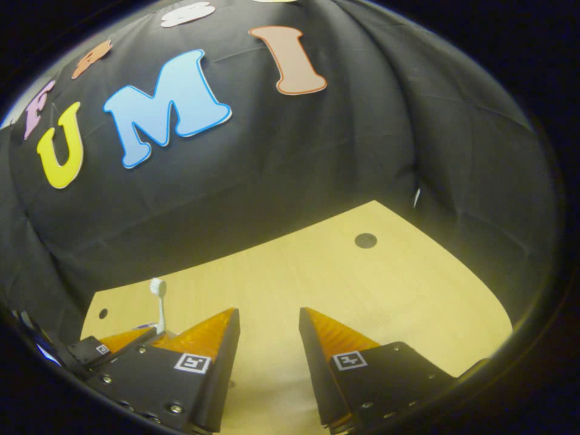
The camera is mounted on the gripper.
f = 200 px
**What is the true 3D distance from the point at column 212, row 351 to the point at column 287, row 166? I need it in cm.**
approx. 49.6 centimeters

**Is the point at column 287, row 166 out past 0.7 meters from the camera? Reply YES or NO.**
NO

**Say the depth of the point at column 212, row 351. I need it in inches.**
approx. 2.8 inches

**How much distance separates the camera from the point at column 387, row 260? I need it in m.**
approx. 0.381 meters

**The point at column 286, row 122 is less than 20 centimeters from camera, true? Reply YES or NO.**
NO

